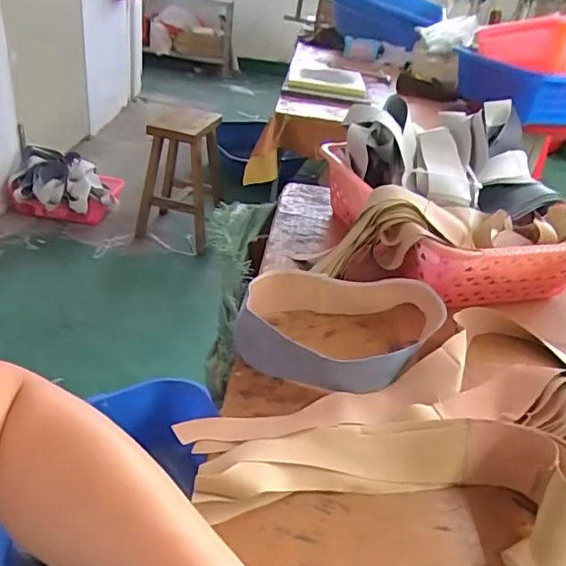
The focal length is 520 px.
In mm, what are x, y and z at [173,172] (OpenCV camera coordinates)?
(-427, -431, 2029)

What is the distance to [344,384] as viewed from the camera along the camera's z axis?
1.826 ft

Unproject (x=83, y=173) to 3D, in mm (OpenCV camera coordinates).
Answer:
(-764, -419, 1989)

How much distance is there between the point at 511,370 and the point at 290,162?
188.7cm

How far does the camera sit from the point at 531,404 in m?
0.51

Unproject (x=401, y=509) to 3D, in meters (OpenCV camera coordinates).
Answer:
(0.104, 0.198, 0.455)

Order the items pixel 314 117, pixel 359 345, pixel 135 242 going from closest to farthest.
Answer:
pixel 359 345 → pixel 314 117 → pixel 135 242

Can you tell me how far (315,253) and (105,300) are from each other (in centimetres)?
121.9

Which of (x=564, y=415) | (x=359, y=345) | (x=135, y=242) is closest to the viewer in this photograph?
(x=564, y=415)

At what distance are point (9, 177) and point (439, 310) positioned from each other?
69.39 inches

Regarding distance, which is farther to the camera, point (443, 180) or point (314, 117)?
point (314, 117)

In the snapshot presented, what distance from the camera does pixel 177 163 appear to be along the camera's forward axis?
2025 millimetres

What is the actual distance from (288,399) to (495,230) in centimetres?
42.7

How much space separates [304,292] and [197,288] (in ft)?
3.67

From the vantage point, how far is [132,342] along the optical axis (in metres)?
1.75

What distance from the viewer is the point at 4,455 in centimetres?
29.0

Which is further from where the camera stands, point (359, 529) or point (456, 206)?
point (456, 206)

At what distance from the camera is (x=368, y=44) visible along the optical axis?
1894 mm

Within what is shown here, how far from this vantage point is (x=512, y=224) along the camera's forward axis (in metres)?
0.81

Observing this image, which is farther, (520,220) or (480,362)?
(520,220)

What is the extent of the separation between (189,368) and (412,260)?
1086 mm

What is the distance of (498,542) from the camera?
44.1cm

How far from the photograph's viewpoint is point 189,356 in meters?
1.64
